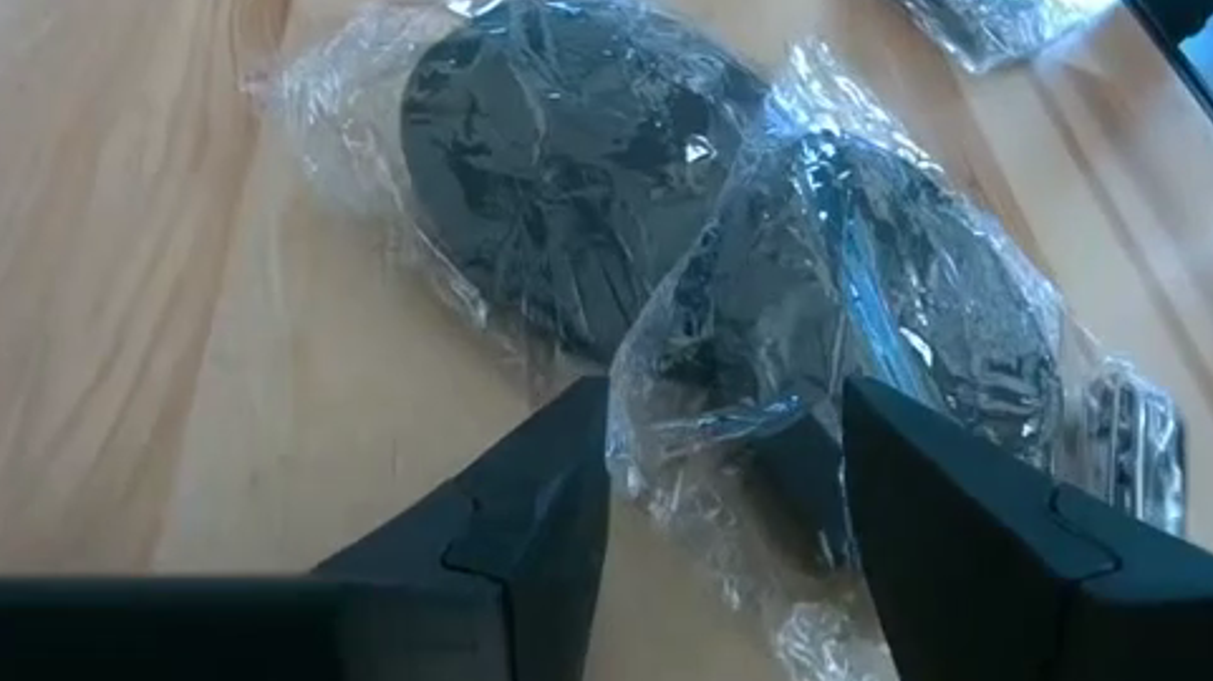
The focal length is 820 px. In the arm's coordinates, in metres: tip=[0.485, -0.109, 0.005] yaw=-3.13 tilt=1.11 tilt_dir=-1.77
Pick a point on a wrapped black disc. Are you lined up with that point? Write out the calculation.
Wrapped black disc: at (876, 316)
Where the gripper would land if lowered vertically: (721, 436)
Error right in the picture ≈ 0.020 m
Error up in the picture ≈ 0.019 m
Picture right, in the arm's axes = (cos(yaw), sin(yaw)) = (cos(-3.13), sin(-3.13)) = (-1.000, -0.012)
Picture up, in the arm's axes = (-sin(yaw), cos(yaw)) = (0.012, -1.000)
Move = error right * picture right + error up * picture up = 0.020 * (-1.000, -0.012) + 0.019 * (0.012, -1.000) = (-0.020, -0.019) m
Target = tip + move = (0.485, -0.109) + (-0.020, -0.019) = (0.465, -0.128) m
Length of the move = sqrt((-0.020)^2 + (-0.019)^2) = 0.028 m
Lined up (within 0.02 m)? 0.028 >= 0.02, so no
